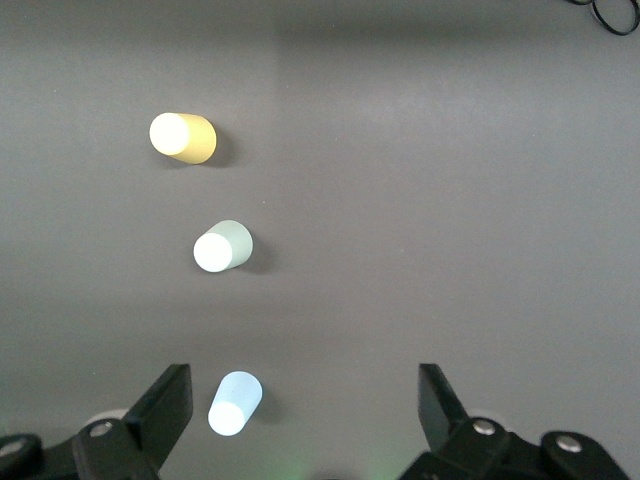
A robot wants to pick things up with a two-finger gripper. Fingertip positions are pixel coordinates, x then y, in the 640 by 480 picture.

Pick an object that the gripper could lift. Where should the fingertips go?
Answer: [[177, 165], [187, 108]]

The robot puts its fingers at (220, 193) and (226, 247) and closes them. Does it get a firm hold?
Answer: No

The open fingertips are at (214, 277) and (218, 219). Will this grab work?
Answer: Yes

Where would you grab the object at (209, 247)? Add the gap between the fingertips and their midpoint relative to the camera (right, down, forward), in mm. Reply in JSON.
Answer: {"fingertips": [[207, 224], [235, 271]], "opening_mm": 80, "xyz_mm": [-149, 10, 571]}

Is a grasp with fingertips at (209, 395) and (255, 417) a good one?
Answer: Yes

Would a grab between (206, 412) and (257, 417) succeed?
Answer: Yes

